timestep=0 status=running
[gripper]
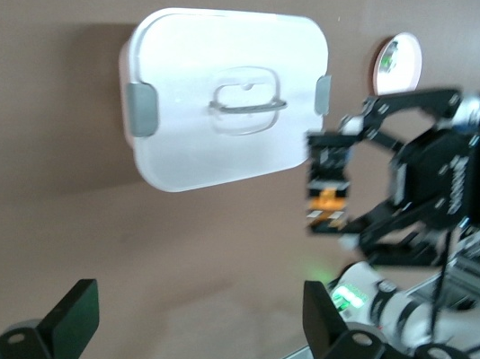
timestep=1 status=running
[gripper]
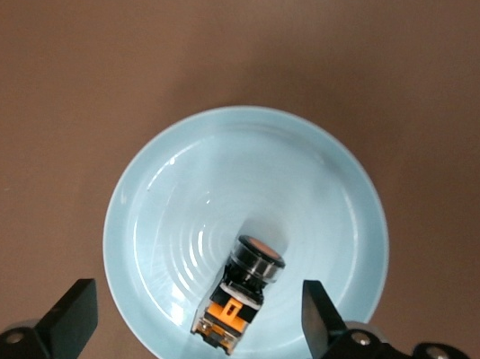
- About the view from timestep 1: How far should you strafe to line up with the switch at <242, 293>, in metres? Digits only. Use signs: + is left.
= -0.022
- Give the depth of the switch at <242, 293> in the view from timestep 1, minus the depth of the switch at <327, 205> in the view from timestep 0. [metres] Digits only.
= -0.103
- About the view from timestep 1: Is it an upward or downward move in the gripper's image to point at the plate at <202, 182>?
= up
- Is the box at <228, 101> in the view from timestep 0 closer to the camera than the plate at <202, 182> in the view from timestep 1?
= Nope
